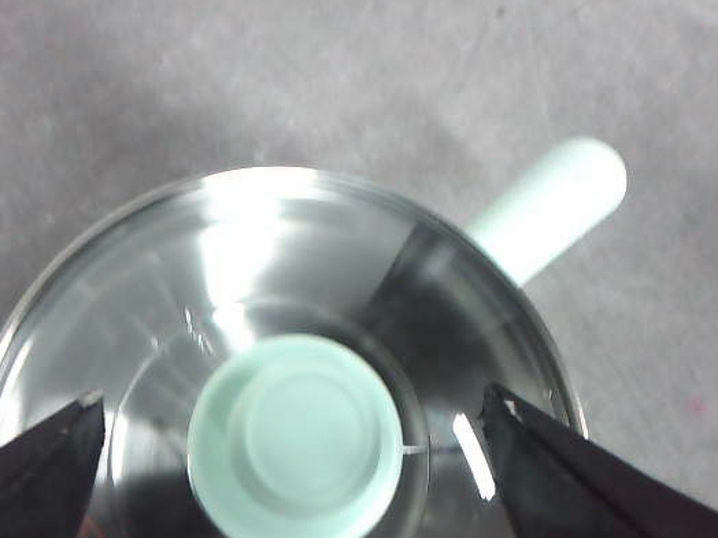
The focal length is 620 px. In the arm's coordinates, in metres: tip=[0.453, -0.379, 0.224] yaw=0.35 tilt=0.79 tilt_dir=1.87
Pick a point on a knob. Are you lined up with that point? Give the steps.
Knob: at (298, 446)
Going straight down, the gripper lands at: (300, 407)
Offset right in the picture ≈ -0.001 m
Offset up in the picture ≈ -0.007 m
Picture right, in the arm's axes = (cos(yaw), sin(yaw)) = (cos(0.35), sin(0.35)) = (0.939, 0.343)
Picture up, in the arm's axes = (-sin(yaw), cos(yaw)) = (-0.343, 0.939)
Move = offset right * picture right + offset up * picture up = -0.001 * (0.939, 0.343) + (-0.007) * (-0.343, 0.939) = (0.001, -0.007) m
New position = tip + move = (0.453, -0.379) + (0.001, -0.007) = (0.454, -0.386) m
Length of the move = sqrt(0.001^2 + (-0.007)^2) = 0.007 m
Lined up (within 0.02 m)? 0.007 < 0.02, so yes
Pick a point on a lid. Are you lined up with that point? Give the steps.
Lid: at (245, 259)
Going straight down, the gripper lands at: (300, 407)
Offset right in the picture ≈ -0.015 m
Offset up in the picture ≈ 0.056 m
Picture right, in the arm's axes = (cos(yaw), sin(yaw)) = (cos(0.35), sin(0.35)) = (0.939, 0.343)
Picture up, in the arm's axes = (-sin(yaw), cos(yaw)) = (-0.343, 0.939)
Move = offset right * picture right + offset up * picture up = -0.015 * (0.939, 0.343) + 0.056 * (-0.343, 0.939) = (-0.033, 0.047) m
New position = tip + move = (0.453, -0.379) + (-0.033, 0.047) = (0.420, -0.332) m
Length of the move = sqrt((-0.033)^2 + 0.047^2) = 0.057 m
Lined up (within 0.02 m)? 0.057 >= 0.02, so no
